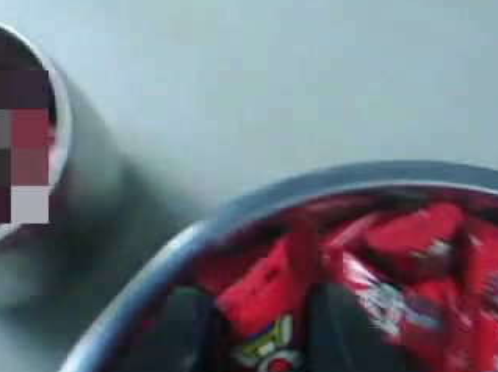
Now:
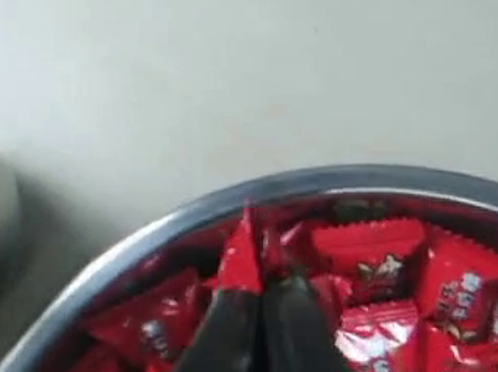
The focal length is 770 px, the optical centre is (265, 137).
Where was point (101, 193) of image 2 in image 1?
[185, 177]
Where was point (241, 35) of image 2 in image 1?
[317, 50]
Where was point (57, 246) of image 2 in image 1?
[150, 216]
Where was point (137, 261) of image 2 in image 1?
[230, 228]
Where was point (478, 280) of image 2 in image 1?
out of view
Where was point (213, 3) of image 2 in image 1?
[293, 22]
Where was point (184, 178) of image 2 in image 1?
[260, 170]
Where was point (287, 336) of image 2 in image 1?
on the gripper
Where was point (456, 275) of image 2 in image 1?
out of view
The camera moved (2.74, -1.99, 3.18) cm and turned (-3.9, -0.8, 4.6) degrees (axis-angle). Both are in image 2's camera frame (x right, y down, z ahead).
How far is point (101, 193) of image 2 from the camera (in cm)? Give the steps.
Match in image 1: (185, 177)
Lens distortion: small
With the camera's turn undone = (185, 177) rotated by (3.9, 0.8, -4.6) degrees = (197, 130)
Shift in x = 197 - 101 = 96 px
Pixels from centre = 197 - 265 = -68 px
Depth = (focal length * move right - pixels from centre * move ahead) / shift = (770 * 2.74 - (-68) * 3.18) / 96 = (2109.8 - (-216.24)) / 96 = 2326.04 / 96 = 24.2 cm
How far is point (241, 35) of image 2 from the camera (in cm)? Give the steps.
Match in image 1: (317, 50)
Lens distortion: small
With the camera's turn undone = (317, 50) rotated by (3.9, 0.8, -4.6) degrees = (319, -8)
Shift in x = 319 - 241 = 78 px
Pixels from centre = 319 - 265 = 54 px
Depth = (focal length * move right - pixels from centre * move ahead) / shift = (770 * 2.74 - 54 * 3.18) / 78 = (2109.8 - 171.72) / 78 = 1938.08 / 78 = 24.8 cm
